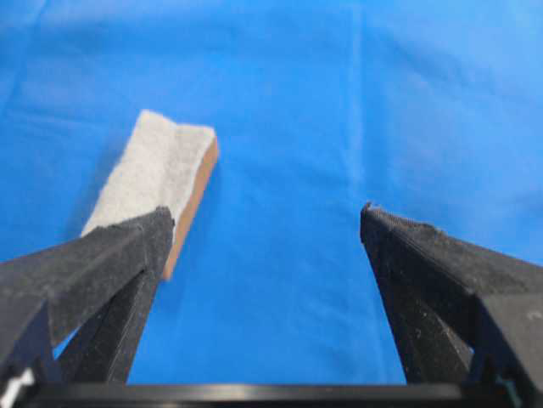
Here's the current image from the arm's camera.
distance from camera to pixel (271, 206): 37 centimetres
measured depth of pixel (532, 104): 46 centimetres
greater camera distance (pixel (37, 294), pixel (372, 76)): Pixel (372, 76)
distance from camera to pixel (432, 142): 42 centimetres
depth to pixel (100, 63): 42 centimetres
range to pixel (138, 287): 14 centimetres
